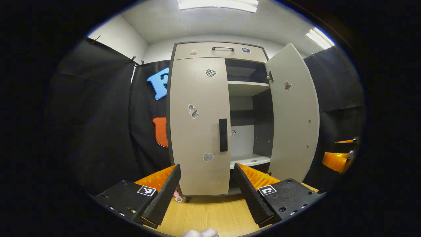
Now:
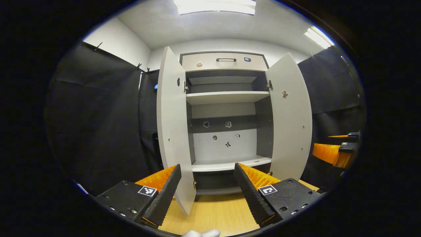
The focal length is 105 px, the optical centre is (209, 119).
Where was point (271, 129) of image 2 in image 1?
[270, 124]
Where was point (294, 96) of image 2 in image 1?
[297, 88]
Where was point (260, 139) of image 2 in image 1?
[258, 136]
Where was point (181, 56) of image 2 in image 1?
[175, 45]
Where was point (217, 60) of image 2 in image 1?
[213, 48]
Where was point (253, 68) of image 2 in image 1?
[252, 59]
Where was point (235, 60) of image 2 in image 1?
[232, 49]
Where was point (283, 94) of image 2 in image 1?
[285, 86]
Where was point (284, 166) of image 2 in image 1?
[285, 166]
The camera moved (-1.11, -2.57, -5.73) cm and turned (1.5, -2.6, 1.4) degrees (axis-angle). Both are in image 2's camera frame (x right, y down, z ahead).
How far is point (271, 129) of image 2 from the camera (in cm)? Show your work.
In image 1: (270, 124)
Lens distortion: too large to triangulate
Estimated depth ~ 52.9 cm
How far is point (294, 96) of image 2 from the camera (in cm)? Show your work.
In image 1: (297, 88)
Lens distortion: too large to triangulate
Estimated depth ~ 30.3 cm
